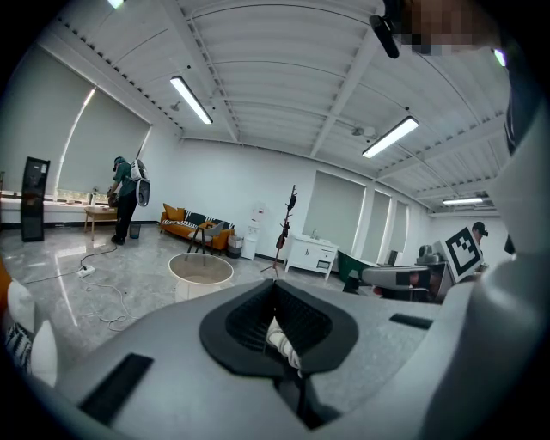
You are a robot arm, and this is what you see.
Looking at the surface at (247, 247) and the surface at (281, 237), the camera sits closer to the surface at (281, 237).
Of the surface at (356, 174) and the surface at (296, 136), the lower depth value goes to the surface at (296, 136).
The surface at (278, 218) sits 3.17 m from the camera.
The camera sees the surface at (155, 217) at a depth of 3.07 m.
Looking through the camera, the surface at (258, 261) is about 2.86 m away.
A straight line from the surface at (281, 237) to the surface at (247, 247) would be 0.93 m long.
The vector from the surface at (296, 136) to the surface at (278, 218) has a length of 1.97 m.
